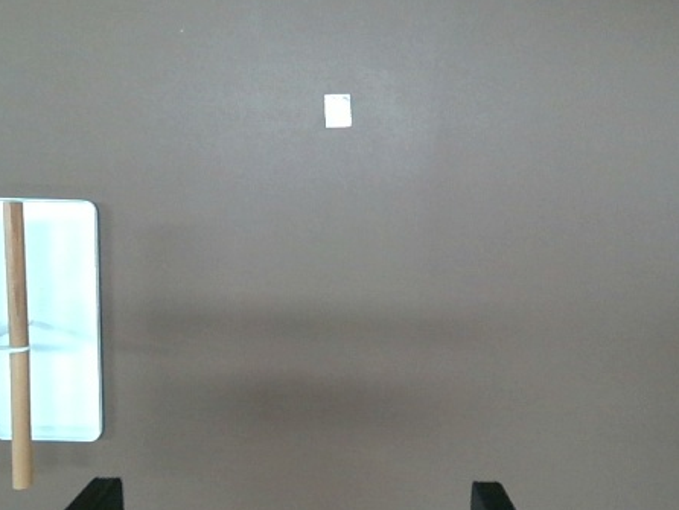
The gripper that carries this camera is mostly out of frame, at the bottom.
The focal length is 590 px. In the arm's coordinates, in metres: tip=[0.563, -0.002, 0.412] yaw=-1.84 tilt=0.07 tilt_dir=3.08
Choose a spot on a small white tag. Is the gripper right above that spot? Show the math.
Small white tag: at (337, 102)
Going straight down, the gripper lands at: (319, 266)
Offset right in the picture ~ 0.021 m
Offset up in the picture ~ 0.154 m
Picture right, in the arm's axes = (cos(yaw), sin(yaw)) = (cos(-1.84), sin(-1.84)) = (-0.266, -0.964)
Picture up, in the arm's axes = (-sin(yaw), cos(yaw)) = (0.964, -0.266)
Move = offset right * picture right + offset up * picture up = 0.021 * (-0.266, -0.964) + 0.154 * (0.964, -0.266) = (0.143, -0.061) m
Goal = tip + move = (0.563, -0.002) + (0.143, -0.061) = (0.706, -0.063) m
Length of the move = sqrt(0.143**2 + (-0.061)**2) = 0.155 m
Lined up (within 0.02 m)? 0.155 >= 0.02, so no
